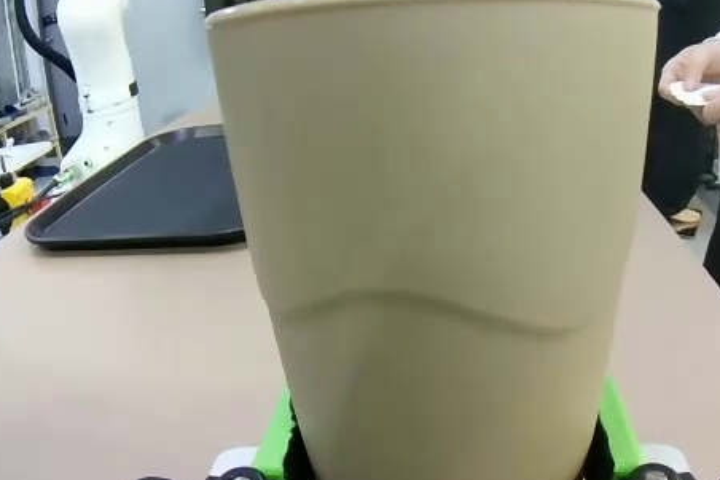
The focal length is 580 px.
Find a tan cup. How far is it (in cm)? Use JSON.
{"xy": [437, 142], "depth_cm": 6.8}
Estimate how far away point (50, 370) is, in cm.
27.0
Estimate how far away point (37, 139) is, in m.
3.01
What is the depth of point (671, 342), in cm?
28.2
